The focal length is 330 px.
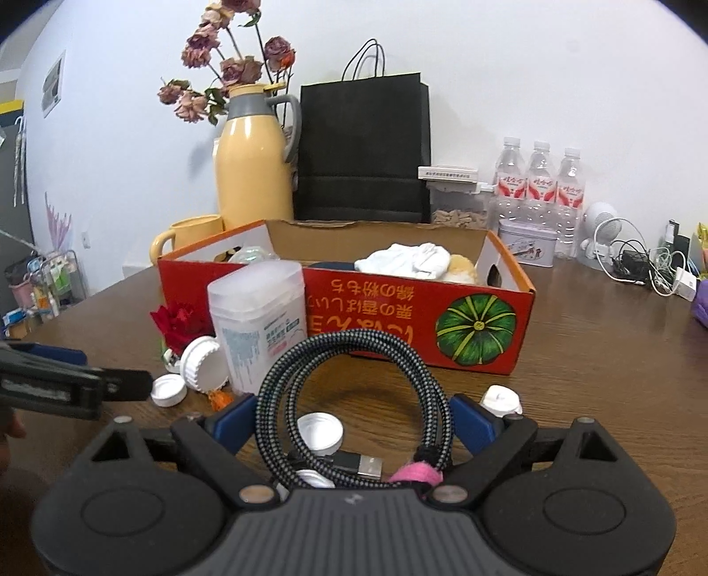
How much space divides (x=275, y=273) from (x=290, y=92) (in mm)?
675

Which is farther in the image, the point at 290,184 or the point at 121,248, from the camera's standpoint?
the point at 121,248

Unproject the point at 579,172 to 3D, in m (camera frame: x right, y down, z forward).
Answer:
(0.438, -0.287, 0.485)

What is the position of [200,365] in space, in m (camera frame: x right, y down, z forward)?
(-0.105, 0.031, 0.205)

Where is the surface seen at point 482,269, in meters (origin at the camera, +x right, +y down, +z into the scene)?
(0.159, -0.062, 0.384)

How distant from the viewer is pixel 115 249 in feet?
3.727

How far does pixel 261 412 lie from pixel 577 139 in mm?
726

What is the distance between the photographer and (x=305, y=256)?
48.3 cm

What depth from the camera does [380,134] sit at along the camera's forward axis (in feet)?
1.744

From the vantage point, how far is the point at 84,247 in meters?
1.248

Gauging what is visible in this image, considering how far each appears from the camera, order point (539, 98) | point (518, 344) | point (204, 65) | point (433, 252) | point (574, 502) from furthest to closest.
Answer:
1. point (204, 65)
2. point (539, 98)
3. point (433, 252)
4. point (518, 344)
5. point (574, 502)

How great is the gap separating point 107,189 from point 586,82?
5.357 ft

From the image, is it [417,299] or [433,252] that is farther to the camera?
[433,252]

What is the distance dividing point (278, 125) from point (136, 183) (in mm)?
812

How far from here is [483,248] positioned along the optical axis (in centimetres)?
40.6

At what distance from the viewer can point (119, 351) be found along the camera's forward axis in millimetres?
278

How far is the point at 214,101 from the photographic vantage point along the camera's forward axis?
1.918 ft

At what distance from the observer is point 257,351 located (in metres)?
0.197

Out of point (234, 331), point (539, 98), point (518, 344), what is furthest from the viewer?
point (539, 98)

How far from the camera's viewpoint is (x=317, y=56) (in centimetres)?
58.2

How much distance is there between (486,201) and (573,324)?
279 mm

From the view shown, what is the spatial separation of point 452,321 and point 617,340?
230 millimetres

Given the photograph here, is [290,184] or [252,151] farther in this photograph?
[290,184]
